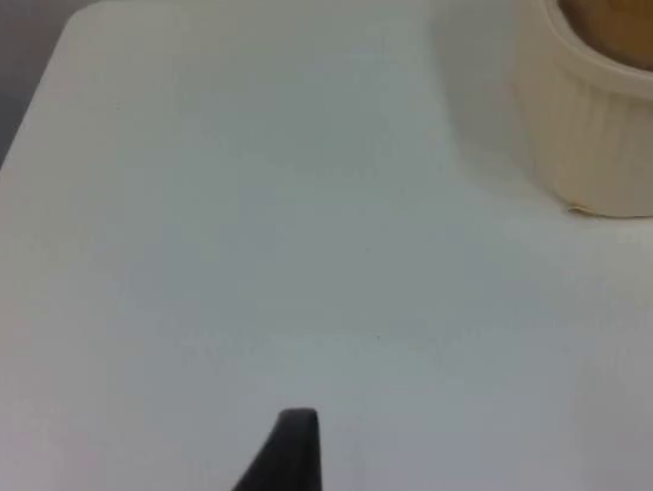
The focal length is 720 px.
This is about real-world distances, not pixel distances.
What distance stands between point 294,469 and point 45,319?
409 millimetres

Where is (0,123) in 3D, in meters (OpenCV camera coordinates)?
(-0.388, -0.145, 0.877)

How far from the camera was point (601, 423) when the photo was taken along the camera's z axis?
1.280 ft

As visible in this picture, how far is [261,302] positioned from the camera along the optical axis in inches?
18.21

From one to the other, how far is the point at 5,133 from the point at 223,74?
0.38 m

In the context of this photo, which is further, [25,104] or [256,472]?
[25,104]

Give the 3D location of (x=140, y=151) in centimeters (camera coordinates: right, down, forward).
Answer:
(-14.7, -7.4, 58.0)

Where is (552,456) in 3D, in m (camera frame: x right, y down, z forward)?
(0.118, 0.110, 0.378)

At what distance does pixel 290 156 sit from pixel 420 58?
0.17m

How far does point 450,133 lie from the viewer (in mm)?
571

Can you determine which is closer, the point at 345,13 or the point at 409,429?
the point at 409,429

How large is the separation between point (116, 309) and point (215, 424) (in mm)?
113

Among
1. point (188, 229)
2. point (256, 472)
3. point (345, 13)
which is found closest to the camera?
point (256, 472)

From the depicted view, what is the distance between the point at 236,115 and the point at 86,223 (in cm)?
15.7

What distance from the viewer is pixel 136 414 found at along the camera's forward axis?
1.351 feet

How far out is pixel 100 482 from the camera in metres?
0.39

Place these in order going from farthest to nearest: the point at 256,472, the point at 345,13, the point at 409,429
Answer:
the point at 345,13, the point at 409,429, the point at 256,472

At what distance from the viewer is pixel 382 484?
1.223ft

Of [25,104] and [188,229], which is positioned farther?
[25,104]

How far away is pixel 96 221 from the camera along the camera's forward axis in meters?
0.53

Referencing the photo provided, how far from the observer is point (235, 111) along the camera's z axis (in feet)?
2.00

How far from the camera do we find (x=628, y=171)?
1.509 ft

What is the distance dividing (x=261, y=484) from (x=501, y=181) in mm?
465
